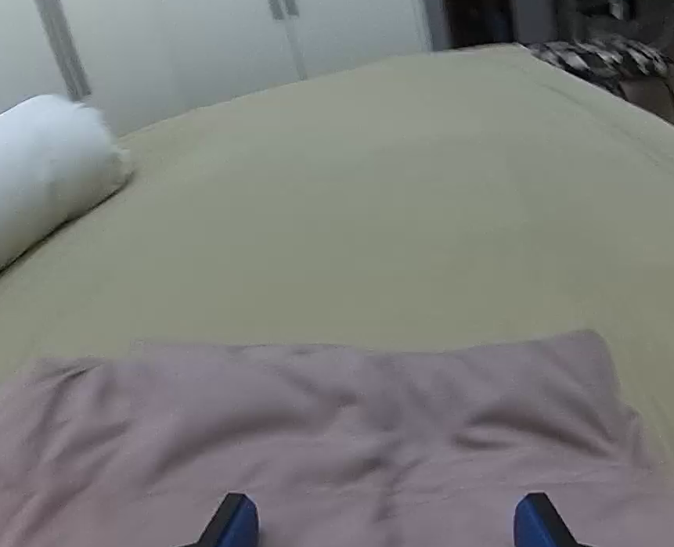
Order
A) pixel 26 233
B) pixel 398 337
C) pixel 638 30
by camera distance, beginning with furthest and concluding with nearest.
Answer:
1. pixel 638 30
2. pixel 26 233
3. pixel 398 337

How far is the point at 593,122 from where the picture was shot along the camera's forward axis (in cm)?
56.2

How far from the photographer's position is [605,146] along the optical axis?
49.3 centimetres

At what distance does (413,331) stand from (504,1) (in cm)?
412.1

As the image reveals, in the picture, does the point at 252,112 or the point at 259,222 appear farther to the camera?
the point at 252,112

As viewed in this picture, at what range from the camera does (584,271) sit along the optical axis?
1.056 ft

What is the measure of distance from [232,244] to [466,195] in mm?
247

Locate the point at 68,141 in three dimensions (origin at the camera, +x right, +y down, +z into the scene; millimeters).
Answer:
(-457, -248, 715)

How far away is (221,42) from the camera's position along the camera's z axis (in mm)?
1712

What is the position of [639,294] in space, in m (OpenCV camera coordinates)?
(0.207, 0.006, 0.285)

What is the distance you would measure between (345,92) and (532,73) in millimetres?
378

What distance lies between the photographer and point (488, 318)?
0.312m

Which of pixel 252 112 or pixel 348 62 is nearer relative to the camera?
pixel 252 112

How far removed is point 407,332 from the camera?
0.325 m

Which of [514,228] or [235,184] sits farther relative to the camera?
[235,184]

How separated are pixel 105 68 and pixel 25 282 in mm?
1463

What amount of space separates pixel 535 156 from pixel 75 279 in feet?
1.910

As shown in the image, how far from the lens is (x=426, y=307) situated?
1.118 feet

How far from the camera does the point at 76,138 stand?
2.386 ft

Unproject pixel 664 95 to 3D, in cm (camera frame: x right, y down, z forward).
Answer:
(119.0, -74.9, 142.6)

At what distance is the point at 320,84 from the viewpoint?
1113 mm

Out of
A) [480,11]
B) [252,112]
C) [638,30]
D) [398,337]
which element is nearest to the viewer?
[398,337]
